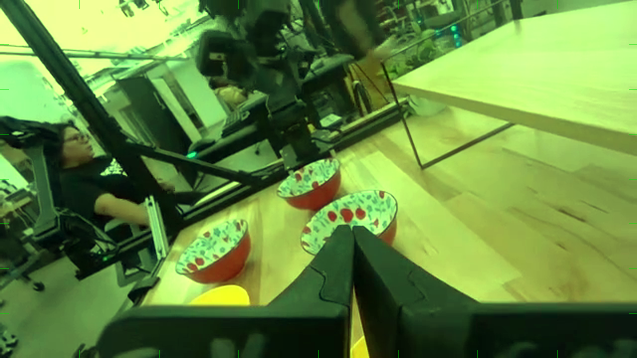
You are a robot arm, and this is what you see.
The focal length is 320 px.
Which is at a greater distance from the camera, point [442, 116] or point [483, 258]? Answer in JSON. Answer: {"estimate": "point [442, 116]"}
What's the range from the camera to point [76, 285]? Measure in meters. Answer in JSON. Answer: {"estimate_m": 3.361}
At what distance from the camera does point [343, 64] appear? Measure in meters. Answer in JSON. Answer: {"estimate_m": 1.200}
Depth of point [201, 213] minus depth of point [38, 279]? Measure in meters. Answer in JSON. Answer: {"estimate_m": -2.923}
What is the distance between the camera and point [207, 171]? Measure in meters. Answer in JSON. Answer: {"estimate_m": 0.740}
